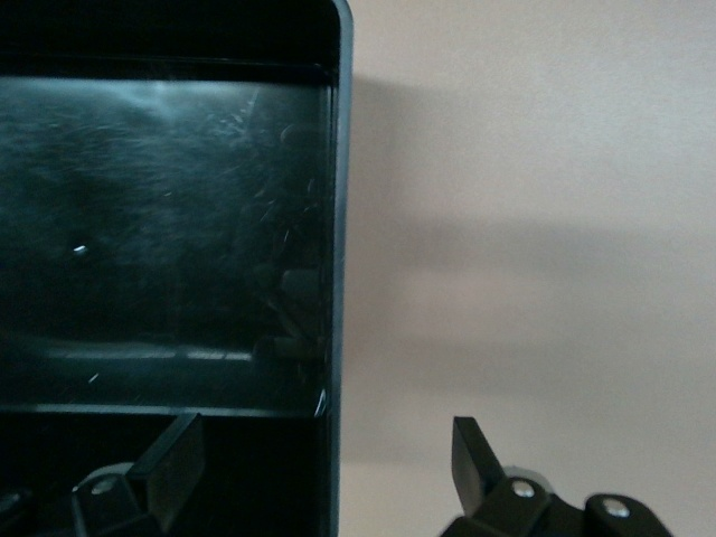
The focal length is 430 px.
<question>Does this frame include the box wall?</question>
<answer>Yes</answer>
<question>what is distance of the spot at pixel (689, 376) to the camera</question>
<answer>It's roughly 29.4 cm from the lens.</answer>
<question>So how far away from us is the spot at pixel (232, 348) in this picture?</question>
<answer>Roughly 27.7 cm from the viewpoint.</answer>
